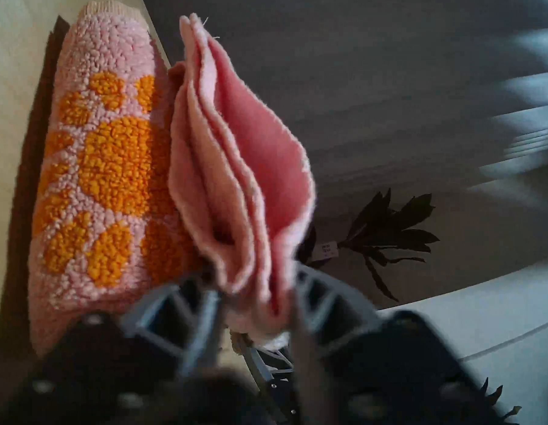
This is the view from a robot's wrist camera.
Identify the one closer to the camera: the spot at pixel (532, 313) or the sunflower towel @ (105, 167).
sunflower towel @ (105, 167)
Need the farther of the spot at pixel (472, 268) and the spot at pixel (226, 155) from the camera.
spot at pixel (472, 268)
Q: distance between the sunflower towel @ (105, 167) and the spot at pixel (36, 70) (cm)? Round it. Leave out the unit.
7
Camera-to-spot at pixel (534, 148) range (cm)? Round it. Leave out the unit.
153
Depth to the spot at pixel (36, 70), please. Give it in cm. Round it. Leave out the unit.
11
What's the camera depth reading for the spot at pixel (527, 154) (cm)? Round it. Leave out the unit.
157
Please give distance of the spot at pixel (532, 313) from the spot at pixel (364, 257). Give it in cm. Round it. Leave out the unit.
71
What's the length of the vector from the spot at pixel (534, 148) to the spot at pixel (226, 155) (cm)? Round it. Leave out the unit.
213
